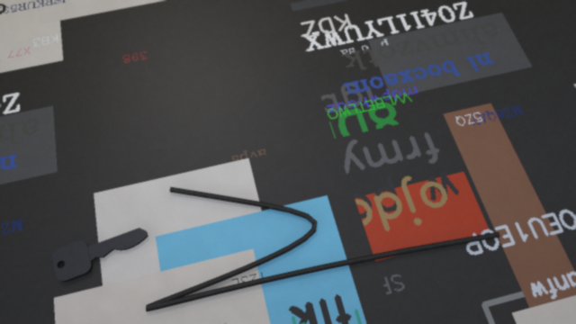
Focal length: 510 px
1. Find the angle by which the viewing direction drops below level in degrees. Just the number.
65
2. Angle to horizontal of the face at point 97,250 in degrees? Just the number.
0
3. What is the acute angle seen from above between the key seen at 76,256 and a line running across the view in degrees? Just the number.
22
